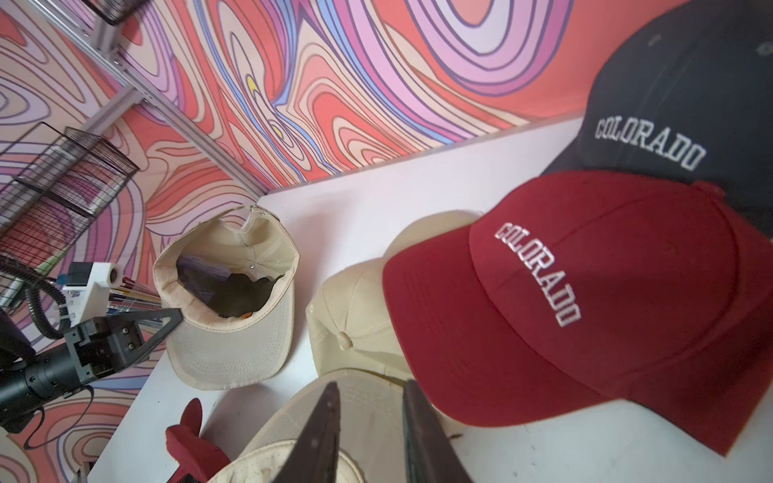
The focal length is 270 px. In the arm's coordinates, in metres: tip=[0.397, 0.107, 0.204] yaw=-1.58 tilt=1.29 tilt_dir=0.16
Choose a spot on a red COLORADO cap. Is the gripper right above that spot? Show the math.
Red COLORADO cap: pixel (600, 294)
Spot straight below the gripper: (500, 468)
Offset right in the image ≈ 0.100 m
Offset up in the image ≈ 0.067 m
Image right, in the arm's axes = (cos(yaw), sin(yaw)) = (cos(-1.58), sin(-1.58)) = (-0.009, -1.000)
Image up, in the arm's axes = (-sin(yaw), cos(yaw)) = (1.000, -0.009)
Move = offset right × image right + offset up × image up = 0.100 × (-0.009, -1.000) + 0.067 × (1.000, -0.009) = (0.066, -0.101) m
New position = tip + move = (0.397, 0.107) + (0.066, -0.101) = (0.463, 0.006) m
Distance to move = √(0.066² + (-0.101)²) = 0.121 m
Lined up (within 0.02 m)? 0.121 ≥ 0.02, so no
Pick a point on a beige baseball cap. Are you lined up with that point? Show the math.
Beige baseball cap: pixel (256, 467)
Spot straight below the gripper: (500, 468)
Offset right in the image ≈ -0.201 m
Offset up in the image ≈ 0.005 m
Image right, in the arm's axes = (cos(yaw), sin(yaw)) = (cos(-1.58), sin(-1.58)) = (-0.009, -1.000)
Image up, in the arm's axes = (-sin(yaw), cos(yaw)) = (1.000, -0.009)
Move = offset right × image right + offset up × image up = -0.201 × (-0.009, -1.000) + 0.005 × (1.000, -0.009) = (0.007, 0.201) m
New position = tip + move = (0.397, 0.107) + (0.007, 0.201) = (0.404, 0.308) m
Distance to move = √(0.007² + 0.201²) = 0.201 m
Lined up (within 0.02 m)? 0.201 ≥ 0.02, so no
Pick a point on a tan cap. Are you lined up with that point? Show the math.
Tan cap: pixel (229, 353)
Spot straight below the gripper: (500, 468)
Offset right in the image ≈ -0.326 m
Offset up in the image ≈ 0.136 m
Image right, in the arm's axes = (cos(yaw), sin(yaw)) = (cos(-1.58), sin(-1.58)) = (-0.009, -1.000)
Image up, in the arm's axes = (-sin(yaw), cos(yaw)) = (1.000, -0.009)
Move = offset right × image right + offset up × image up = -0.326 × (-0.009, -1.000) + 0.136 × (1.000, -0.009) = (0.139, 0.325) m
New position = tip + move = (0.397, 0.107) + (0.139, 0.325) = (0.536, 0.432) m
Distance to move = √(0.139² + 0.325²) = 0.353 m
Lined up (within 0.02 m)? 0.353 ≥ 0.02, so no
